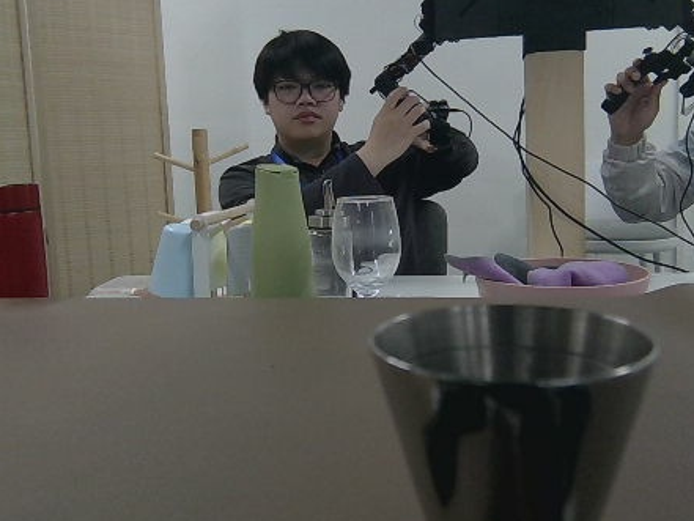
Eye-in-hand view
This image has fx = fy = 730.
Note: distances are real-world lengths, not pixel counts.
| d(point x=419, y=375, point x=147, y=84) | 216.1 centimetres |
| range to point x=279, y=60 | 140.8 centimetres |
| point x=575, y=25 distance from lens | 120.0 centimetres |
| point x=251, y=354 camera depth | 54.2 centimetres |
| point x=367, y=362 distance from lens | 51.2 centimetres |
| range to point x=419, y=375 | 11.0 centimetres |
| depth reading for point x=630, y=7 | 117.9 centimetres |
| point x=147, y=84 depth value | 211.9 centimetres |
